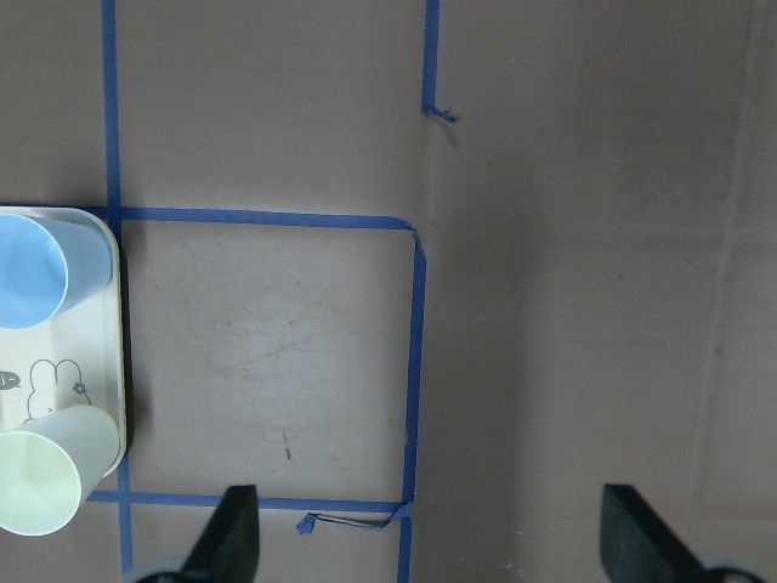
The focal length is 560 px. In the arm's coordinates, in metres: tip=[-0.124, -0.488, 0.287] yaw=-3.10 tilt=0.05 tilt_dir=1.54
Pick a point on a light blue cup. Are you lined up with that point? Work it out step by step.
Light blue cup: pixel (33, 282)
Spot straight below the gripper: (408, 310)
Error right in the picture: about -0.293 m
Error up in the picture: about 0.025 m
Picture right, in the arm's axes = (cos(yaw), sin(yaw)) = (cos(-3.10), sin(-3.10)) = (-0.999, -0.042)
Picture up, in the arm's axes = (-sin(yaw), cos(yaw)) = (0.042, -0.999)
Move = error right * picture right + error up * picture up = -0.293 * (-0.999, -0.042) + 0.025 * (0.042, -0.999) = (0.294, -0.013) m
Target = tip + move = (-0.124, -0.488) + (0.294, -0.013) = (0.170, -0.501) m
Distance to move = sqrt(0.294^2 + (-0.013)^2) = 0.294 m
Lined up (within 0.02 m)? 0.294 >= 0.02, so no
